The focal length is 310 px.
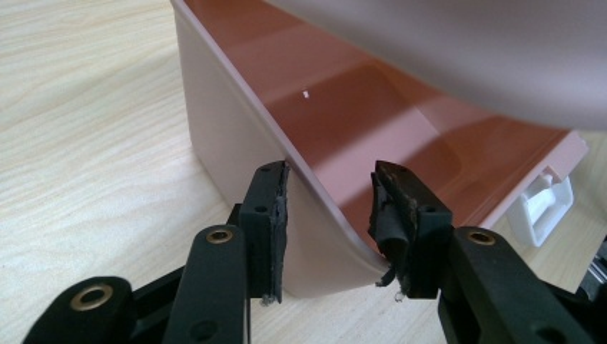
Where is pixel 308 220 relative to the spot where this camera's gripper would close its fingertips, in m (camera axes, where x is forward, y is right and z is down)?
(-0.013, -0.008, 0.008)

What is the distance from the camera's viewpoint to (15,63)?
0.224 meters

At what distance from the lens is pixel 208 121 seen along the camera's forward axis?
0.551 feet

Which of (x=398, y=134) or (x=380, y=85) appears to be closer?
(x=398, y=134)

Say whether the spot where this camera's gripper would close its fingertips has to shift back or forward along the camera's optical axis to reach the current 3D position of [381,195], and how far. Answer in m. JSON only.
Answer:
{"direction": "back", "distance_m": 0.018}

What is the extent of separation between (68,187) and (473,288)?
0.227m

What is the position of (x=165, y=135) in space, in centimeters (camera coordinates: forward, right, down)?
(22.8, -10.1, -2.7)

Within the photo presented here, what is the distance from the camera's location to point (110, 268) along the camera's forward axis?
0.180m

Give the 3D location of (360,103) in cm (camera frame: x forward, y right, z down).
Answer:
(29.1, 5.3, -6.4)

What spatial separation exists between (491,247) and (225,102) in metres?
0.101

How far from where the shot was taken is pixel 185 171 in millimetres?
219

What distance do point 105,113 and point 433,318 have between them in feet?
0.903

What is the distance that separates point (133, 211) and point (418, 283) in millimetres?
183

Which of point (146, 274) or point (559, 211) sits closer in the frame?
point (559, 211)

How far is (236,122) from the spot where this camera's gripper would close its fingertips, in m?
0.046

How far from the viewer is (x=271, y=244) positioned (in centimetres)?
7.3

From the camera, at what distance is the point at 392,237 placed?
0.079 m

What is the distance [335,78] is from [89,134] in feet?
0.682

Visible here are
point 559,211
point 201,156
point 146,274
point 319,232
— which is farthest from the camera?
point 201,156

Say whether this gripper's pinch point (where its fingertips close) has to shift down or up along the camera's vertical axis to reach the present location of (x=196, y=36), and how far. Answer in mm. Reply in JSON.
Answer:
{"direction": "up", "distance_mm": 56}

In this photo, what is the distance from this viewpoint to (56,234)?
0.182m

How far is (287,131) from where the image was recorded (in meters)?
0.254

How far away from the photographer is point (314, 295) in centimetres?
17.1

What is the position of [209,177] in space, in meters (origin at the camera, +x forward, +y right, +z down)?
(0.222, -0.067, 0.003)

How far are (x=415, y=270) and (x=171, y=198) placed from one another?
17.6cm

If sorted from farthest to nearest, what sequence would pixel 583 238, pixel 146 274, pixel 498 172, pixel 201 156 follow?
pixel 583 238 → pixel 498 172 → pixel 201 156 → pixel 146 274

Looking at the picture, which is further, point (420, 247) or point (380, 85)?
point (380, 85)
